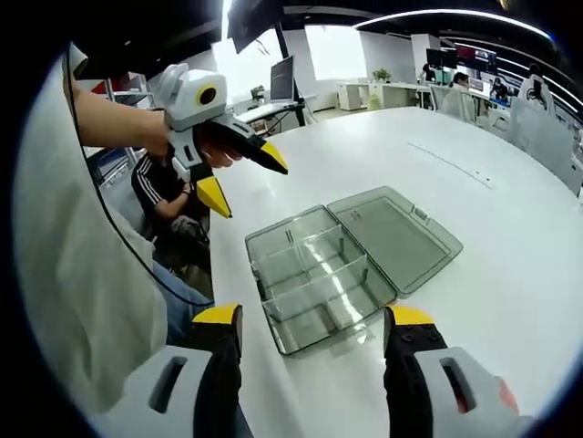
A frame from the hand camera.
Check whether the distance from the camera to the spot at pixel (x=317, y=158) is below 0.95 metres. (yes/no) Yes
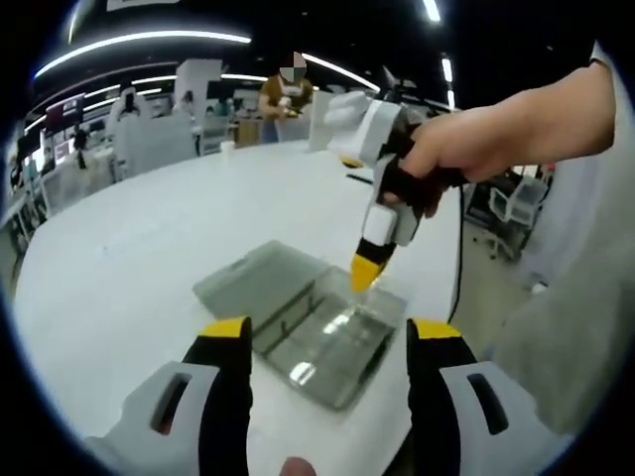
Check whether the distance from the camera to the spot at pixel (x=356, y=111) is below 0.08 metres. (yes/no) No
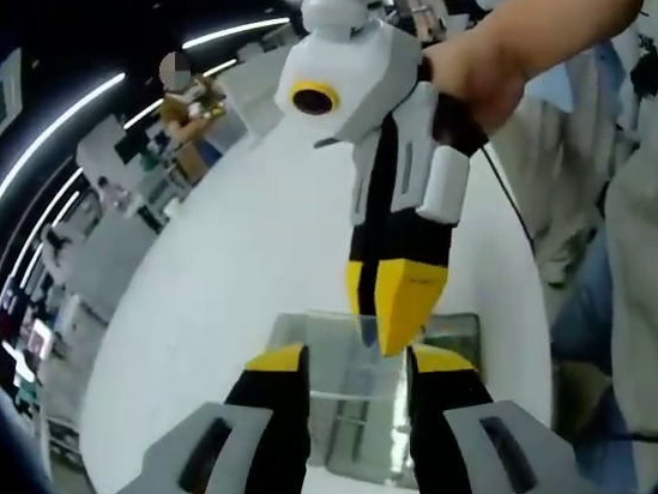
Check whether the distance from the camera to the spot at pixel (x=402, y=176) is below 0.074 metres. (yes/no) No
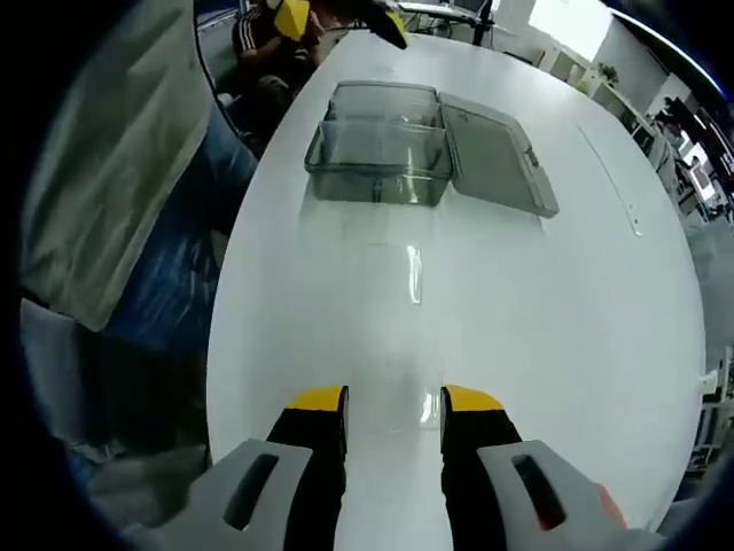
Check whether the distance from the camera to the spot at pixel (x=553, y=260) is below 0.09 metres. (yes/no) No
